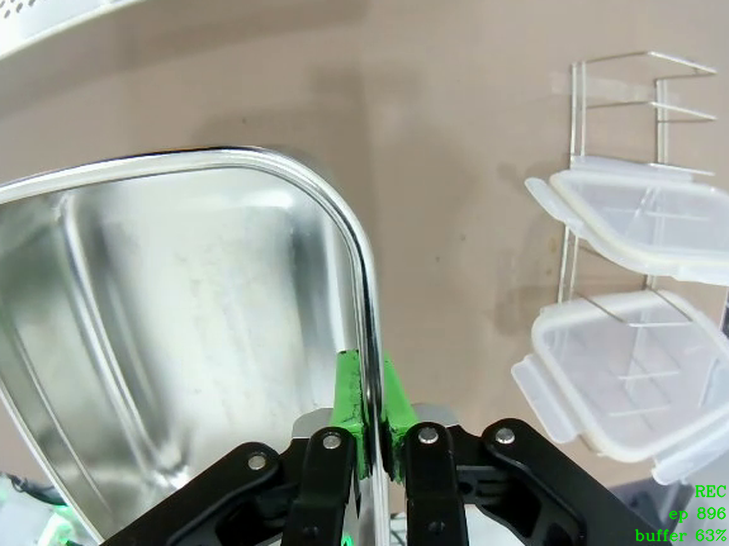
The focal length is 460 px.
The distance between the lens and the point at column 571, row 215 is 0.244 meters.
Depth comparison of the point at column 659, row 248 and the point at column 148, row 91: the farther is the point at column 148, row 91.
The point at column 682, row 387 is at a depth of 0.278 meters.
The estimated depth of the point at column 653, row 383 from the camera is 0.284 meters.
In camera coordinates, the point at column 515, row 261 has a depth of 0.369 meters.
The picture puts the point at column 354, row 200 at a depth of 0.354 meters.
